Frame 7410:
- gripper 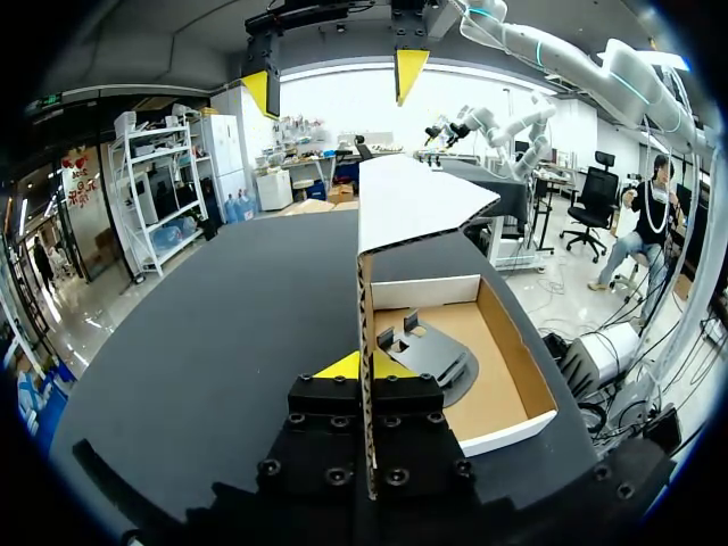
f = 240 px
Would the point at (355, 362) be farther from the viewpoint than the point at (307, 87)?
No
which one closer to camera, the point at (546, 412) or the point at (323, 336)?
point at (546, 412)
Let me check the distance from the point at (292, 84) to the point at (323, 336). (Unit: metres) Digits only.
5.397
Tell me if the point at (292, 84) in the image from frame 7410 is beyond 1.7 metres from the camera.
Yes
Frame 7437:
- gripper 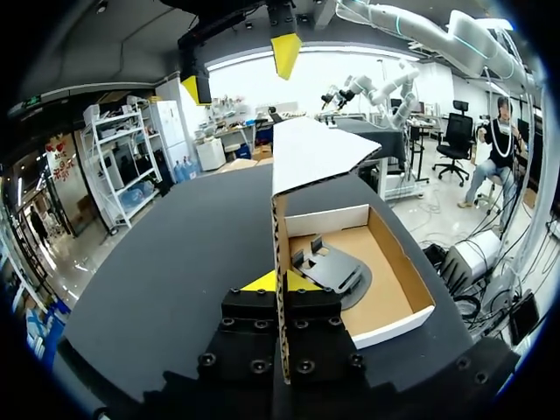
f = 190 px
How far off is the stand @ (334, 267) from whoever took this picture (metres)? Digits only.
0.206
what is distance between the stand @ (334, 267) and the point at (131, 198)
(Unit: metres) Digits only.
3.378
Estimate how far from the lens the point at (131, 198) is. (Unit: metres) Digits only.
2.364
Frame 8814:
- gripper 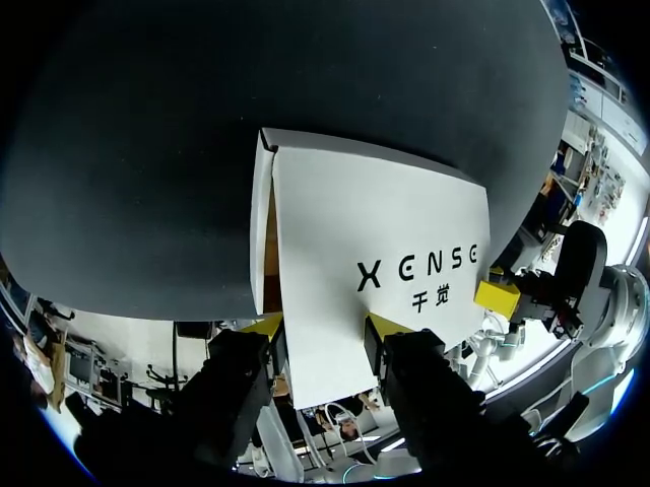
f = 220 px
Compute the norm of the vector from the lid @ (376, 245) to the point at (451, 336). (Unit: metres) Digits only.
0.144
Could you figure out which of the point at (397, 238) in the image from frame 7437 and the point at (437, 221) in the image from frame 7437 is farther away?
point at (437, 221) in the image from frame 7437
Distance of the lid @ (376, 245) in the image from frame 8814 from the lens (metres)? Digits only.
0.116
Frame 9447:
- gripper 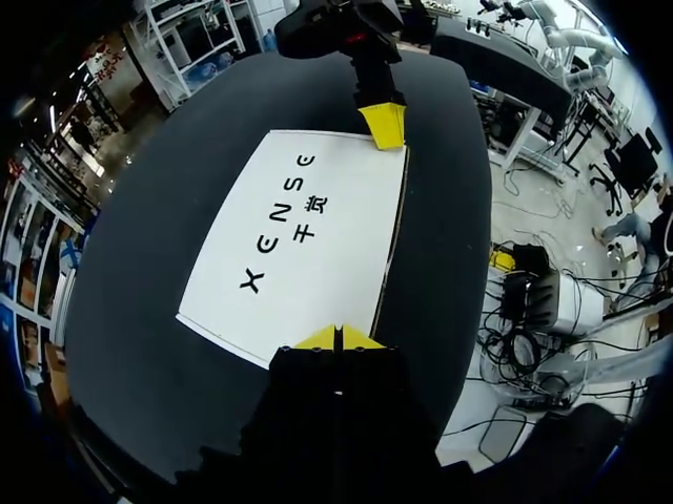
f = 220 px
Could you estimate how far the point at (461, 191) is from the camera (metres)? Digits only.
0.195
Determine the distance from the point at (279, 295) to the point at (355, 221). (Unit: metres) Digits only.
0.066
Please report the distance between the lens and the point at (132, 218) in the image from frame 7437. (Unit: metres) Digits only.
2.424
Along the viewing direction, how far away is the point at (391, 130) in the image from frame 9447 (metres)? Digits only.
0.152
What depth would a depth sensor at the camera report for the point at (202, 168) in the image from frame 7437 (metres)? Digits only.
3.817
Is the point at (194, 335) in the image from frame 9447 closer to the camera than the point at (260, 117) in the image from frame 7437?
Yes
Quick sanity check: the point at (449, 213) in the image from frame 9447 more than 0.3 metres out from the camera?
No
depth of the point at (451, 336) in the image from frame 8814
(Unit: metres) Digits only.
0.170
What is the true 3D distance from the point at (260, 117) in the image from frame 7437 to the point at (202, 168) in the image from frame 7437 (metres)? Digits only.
1.903
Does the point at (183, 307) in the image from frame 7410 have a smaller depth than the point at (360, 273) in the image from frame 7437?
No
